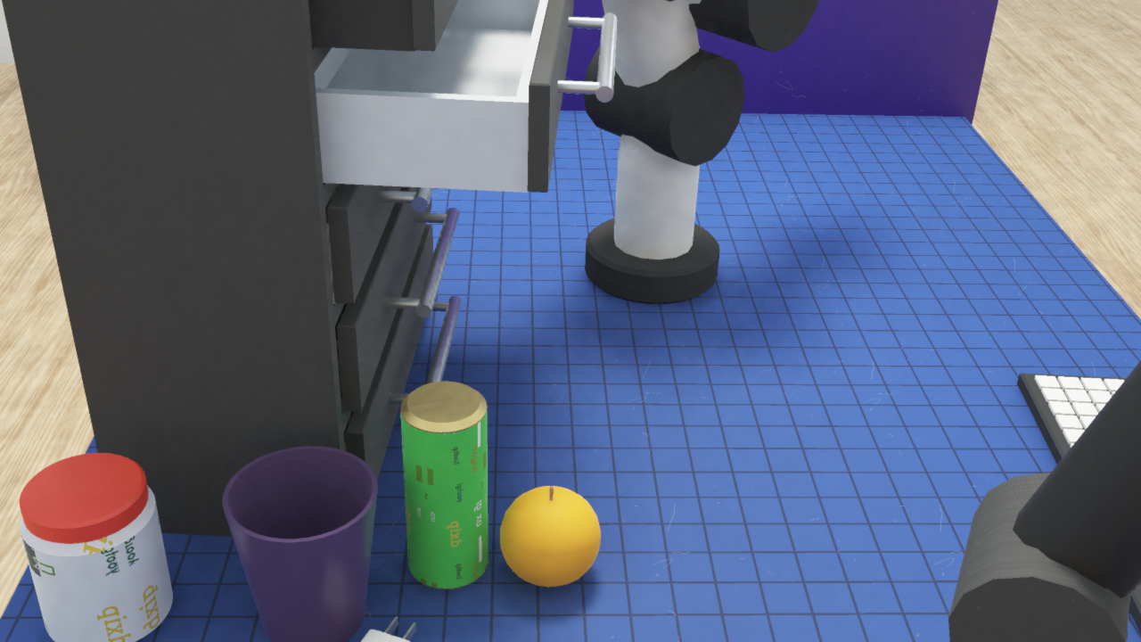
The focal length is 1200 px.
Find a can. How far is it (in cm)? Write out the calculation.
Position in the image: (446, 483)
Endpoints: (443, 382), (445, 588)
Size in pixels = sqrt((445 - 443)^2 + (588 - 382)^2) = 206 px
Actual size ≈ 13.8 cm
Distance from the camera = focal length * actual size / size in pixels = 1200 * 13.8 / 206 = 80.4 cm
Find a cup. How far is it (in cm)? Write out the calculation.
Position in the image: (310, 569)
Endpoints: (235, 543), (371, 543)
Size in pixels = 371 - 235 = 136 px
Actual size ≈ 7.7 cm
Distance from the camera = focal length * actual size / size in pixels = 1200 * 7.7 / 136 = 67.9 cm
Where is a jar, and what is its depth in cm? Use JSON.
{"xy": [95, 549], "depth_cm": 69.0}
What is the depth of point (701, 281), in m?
1.122
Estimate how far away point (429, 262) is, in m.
1.061
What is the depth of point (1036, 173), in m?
3.108
